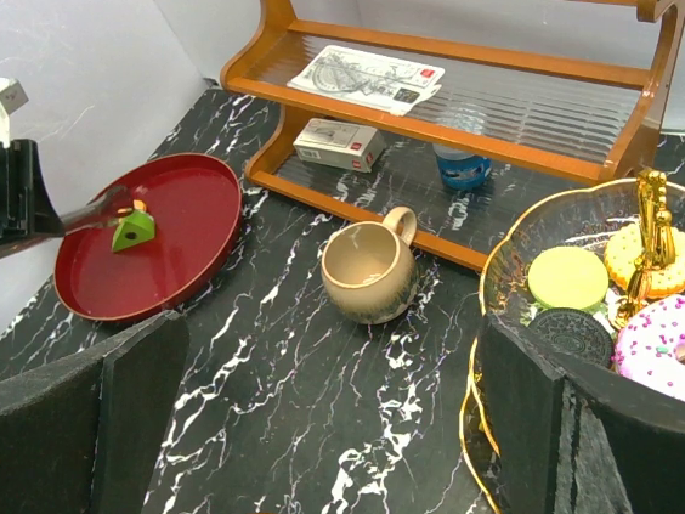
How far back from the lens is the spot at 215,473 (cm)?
About 54.7 centimetres

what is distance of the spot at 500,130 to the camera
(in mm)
About 496 millimetres

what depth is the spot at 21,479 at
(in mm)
About 76 millimetres

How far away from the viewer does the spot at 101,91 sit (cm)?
About 86.5 centimetres

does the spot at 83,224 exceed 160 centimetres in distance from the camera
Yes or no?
No

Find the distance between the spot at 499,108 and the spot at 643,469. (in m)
About 0.494 metres

